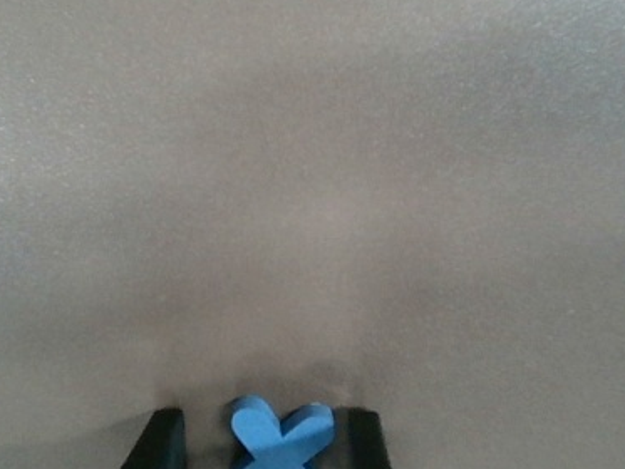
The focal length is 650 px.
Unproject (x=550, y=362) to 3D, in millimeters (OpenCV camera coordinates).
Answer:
(58, 31, 158)

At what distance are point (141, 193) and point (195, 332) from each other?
0.035 meters

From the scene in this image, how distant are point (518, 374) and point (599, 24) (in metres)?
0.084

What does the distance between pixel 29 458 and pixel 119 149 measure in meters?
0.078

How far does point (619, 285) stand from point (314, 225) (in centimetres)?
7.5

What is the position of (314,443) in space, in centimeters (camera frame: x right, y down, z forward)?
(0.0, 4.8, 15.1)

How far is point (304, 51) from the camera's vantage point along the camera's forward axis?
0.474 ft

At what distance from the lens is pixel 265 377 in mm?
156

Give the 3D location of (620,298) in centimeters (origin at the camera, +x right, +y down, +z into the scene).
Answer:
(7.4, 1.5, 15.6)

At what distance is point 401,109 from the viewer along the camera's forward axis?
14.7 centimetres

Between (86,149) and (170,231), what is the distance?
0.086ft

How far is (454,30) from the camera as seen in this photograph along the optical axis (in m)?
0.145

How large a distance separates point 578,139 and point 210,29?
0.288 feet

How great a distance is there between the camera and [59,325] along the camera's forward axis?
5.97 inches

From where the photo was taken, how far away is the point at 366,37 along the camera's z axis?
0.475 ft

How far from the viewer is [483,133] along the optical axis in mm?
149

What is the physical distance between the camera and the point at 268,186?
14.9 centimetres

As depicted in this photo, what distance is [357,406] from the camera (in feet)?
0.518
